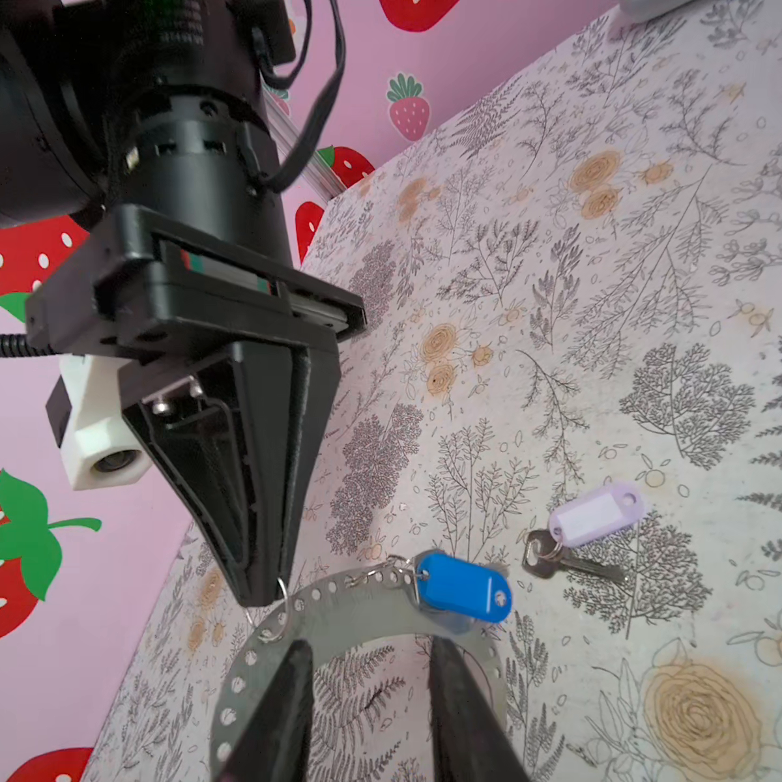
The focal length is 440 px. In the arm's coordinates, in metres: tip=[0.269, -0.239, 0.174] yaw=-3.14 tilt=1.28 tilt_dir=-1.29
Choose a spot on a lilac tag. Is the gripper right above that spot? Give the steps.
Lilac tag: at (596, 515)
Where the gripper would land: (632, 733)
Offset right in the image ≈ 0.017 m, after correcting for the viewing angle (in raw pixels, the point is left of the landing spot)
Offset up in the image ≈ 0.088 m
Image right, in the arm's axes = (cos(yaw), sin(yaw)) = (cos(-3.14), sin(-3.14)) = (-1.000, -0.002)
Image up, in the arm's axes = (-sin(yaw), cos(yaw)) = (0.002, -1.000)
Move = offset right * image right + offset up * image up = 0.017 * (-1.000, -0.002) + 0.088 * (0.002, -1.000) = (-0.017, -0.088) m
New position = tip + move = (0.269, -0.239) + (-0.017, -0.088) = (0.252, -0.327) m
Distance to move = sqrt((-0.017)^2 + (-0.088)^2) = 0.090 m
Lined up (within 0.02 m)? 0.090 >= 0.02, so no
